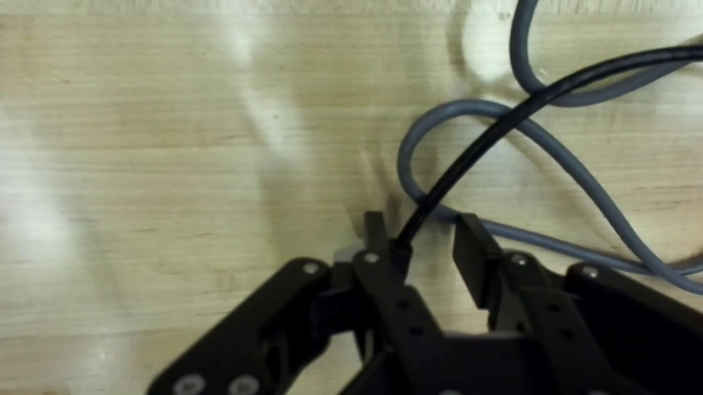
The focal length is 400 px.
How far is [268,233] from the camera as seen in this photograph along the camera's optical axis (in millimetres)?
175

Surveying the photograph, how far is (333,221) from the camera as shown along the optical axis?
0.18m

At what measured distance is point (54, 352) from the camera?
182 millimetres

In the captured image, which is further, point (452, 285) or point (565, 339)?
point (452, 285)

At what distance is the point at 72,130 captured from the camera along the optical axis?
0.511 feet

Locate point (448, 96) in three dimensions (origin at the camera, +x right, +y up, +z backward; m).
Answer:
(0.040, 0.042, -0.165)

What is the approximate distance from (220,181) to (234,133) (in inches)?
0.83

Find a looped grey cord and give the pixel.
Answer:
[582,174]

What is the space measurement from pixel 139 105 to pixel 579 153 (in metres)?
0.18

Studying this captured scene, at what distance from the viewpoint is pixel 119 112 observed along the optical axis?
156mm

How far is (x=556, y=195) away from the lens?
0.18 m

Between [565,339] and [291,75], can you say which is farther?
[291,75]

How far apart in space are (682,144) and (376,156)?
13.6cm

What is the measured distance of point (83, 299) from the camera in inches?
6.94

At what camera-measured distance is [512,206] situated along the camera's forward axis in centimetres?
18.0

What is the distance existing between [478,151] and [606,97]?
61 millimetres

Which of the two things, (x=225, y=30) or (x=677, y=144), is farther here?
(x=677, y=144)

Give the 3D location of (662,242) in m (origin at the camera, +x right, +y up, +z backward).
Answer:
(0.146, -0.021, -0.190)
